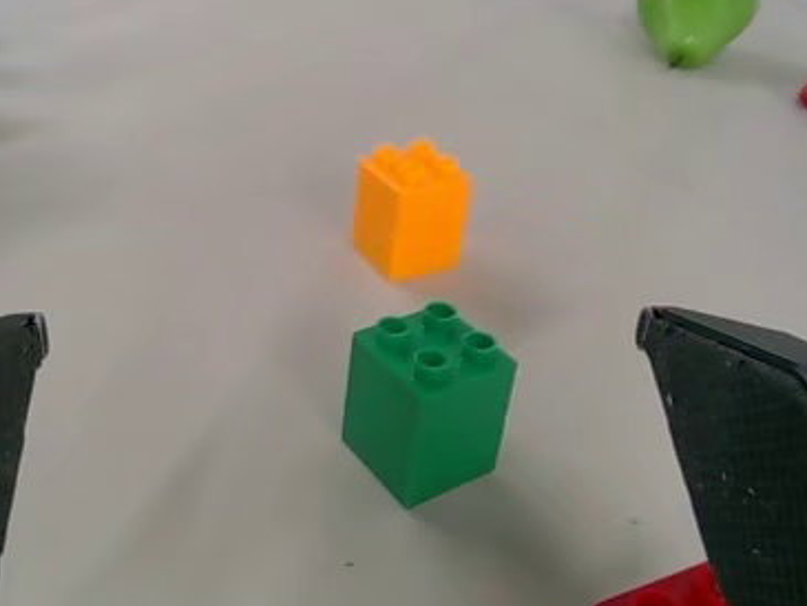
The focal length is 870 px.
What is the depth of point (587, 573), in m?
0.217
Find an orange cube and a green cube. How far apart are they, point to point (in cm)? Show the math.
Orange cube: at (414, 195), depth ≈ 31.3 cm
Green cube: at (430, 379), depth ≈ 21.9 cm
Gap across the image ≈ 5.5 cm
Depth gap = 31.3 − 21.9 = 9.4 cm
Distance = √(gap across the image² + depth gap²) = √(5.5² + 9.4²) = 10.9 cm
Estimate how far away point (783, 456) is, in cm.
7.5
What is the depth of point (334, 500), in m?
0.236
